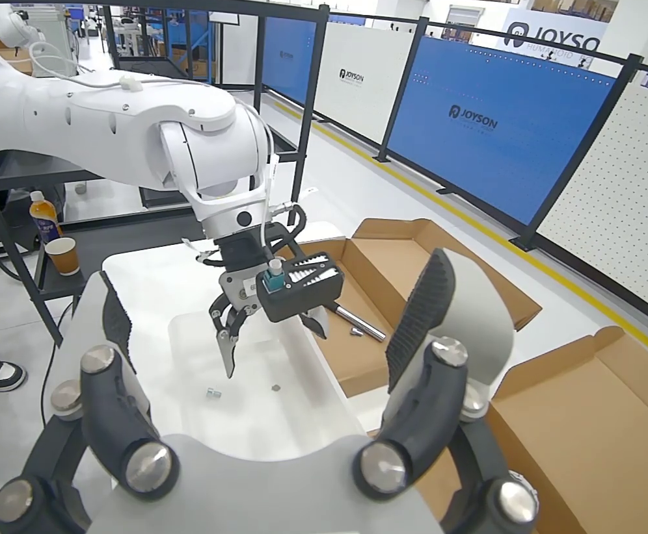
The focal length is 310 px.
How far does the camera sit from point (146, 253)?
2.096 ft

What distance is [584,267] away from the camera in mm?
1723

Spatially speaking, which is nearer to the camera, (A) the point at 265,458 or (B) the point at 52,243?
(A) the point at 265,458

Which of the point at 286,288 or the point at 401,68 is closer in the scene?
the point at 286,288

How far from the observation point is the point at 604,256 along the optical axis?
1.63 meters

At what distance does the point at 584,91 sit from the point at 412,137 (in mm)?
1026

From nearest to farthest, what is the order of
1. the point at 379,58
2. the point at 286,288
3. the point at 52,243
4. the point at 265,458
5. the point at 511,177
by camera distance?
the point at 286,288, the point at 265,458, the point at 52,243, the point at 511,177, the point at 379,58

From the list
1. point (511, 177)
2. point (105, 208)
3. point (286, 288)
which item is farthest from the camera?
point (511, 177)

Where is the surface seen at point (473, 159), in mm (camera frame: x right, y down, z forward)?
(942, -667, 2033)

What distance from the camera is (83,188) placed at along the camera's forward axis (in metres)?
1.54

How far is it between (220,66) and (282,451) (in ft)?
12.12

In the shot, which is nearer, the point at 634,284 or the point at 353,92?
the point at 634,284

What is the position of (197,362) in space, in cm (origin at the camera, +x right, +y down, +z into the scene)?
(-19.6, 15.2, 49.1)

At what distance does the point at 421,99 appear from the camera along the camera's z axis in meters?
2.19

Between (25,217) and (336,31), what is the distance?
273.8 cm

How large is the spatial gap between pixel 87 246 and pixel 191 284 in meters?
0.46

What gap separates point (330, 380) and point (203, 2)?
0.64 m

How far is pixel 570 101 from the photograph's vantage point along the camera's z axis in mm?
1567

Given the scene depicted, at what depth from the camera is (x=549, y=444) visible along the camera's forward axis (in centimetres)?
42.6

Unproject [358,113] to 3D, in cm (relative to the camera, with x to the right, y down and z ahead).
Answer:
(30.3, -130.0, 264.6)

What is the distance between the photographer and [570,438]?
430mm

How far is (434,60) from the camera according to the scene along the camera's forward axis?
2037mm

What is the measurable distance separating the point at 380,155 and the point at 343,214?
98.2cm
